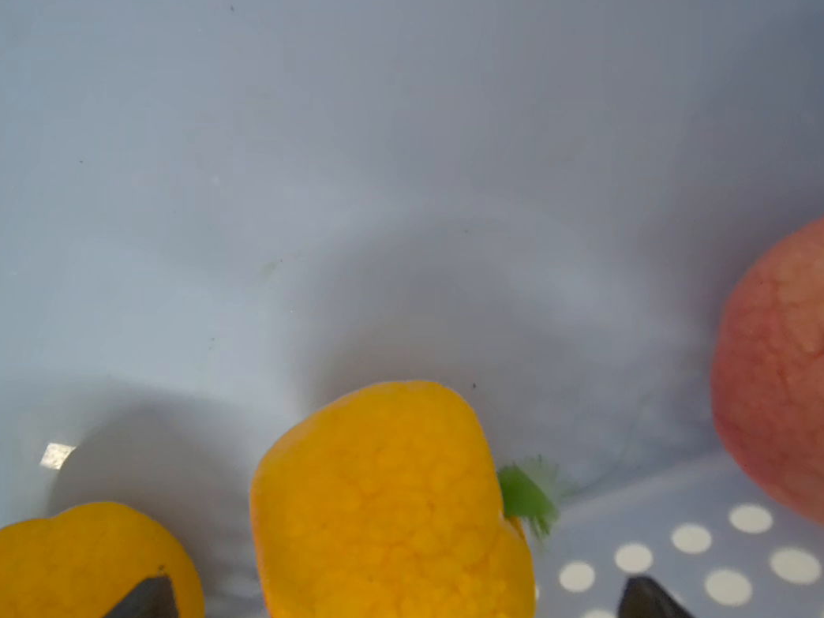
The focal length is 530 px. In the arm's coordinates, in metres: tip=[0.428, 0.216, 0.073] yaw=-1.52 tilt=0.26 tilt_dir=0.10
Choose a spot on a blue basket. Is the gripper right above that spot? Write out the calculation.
Blue basket: pixel (226, 103)
Spot straight below the gripper: (395, 614)
Offset right in the image: about -0.041 m
Offset up in the image: about 0.088 m
Image right, in the arm's axes = (cos(yaw), sin(yaw)) = (cos(-1.52), sin(-1.52)) = (0.051, -0.999)
Image up, in the arm's axes = (-sin(yaw), cos(yaw)) = (0.999, 0.051)
Move = offset right * image right + offset up * image up = -0.041 * (0.051, -0.999) + 0.088 * (0.999, 0.051) = (0.086, 0.045) m
New position = tip + move = (0.428, 0.216) + (0.086, 0.045) = (0.514, 0.261) m
Distance to move = sqrt(0.086^2 + 0.045^2) = 0.097 m
Lined up (within 0.02 m)? 0.097 >= 0.02, so no
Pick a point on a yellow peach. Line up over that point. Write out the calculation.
Yellow peach: pixel (391, 539)
Spot straight below the gripper: (395, 614)
Offset right in the image: about 0.000 m
Offset up in the image: about 0.011 m
Image right, in the arm's axes = (cos(yaw), sin(yaw)) = (cos(-1.52), sin(-1.52)) = (0.051, -0.999)
Image up, in the arm's axes = (-sin(yaw), cos(yaw)) = (0.999, 0.051)
Move = offset right * image right + offset up * image up = 0.000 * (0.051, -0.999) + 0.011 * (0.999, 0.051) = (0.011, 0.001) m
New position = tip + move = (0.428, 0.216) + (0.011, 0.001) = (0.439, 0.217) m
Distance to move = sqrt(0.011^2 + 0.001^2) = 0.011 m
Lined up before the move (within 0.02 m)? 0.011 < 0.02, so yes
